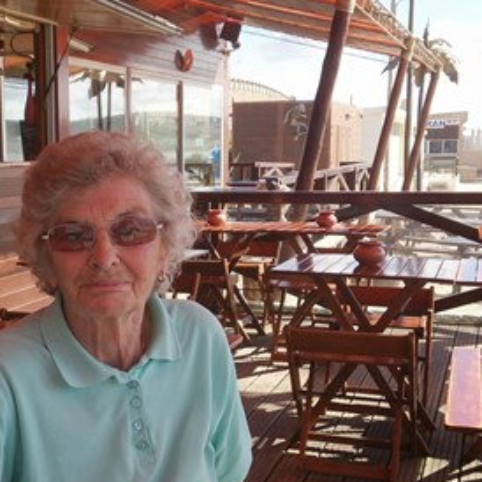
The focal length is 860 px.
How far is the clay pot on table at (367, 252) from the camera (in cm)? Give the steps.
Opposite edges: (352, 253), (386, 253)
Actual size: about 16.3 cm
Size in the image = 386 - 352 = 34 px
Distance from the camera = focal length * actual size / size in the image = 860 * 16.3 / 34 = 412.3 cm
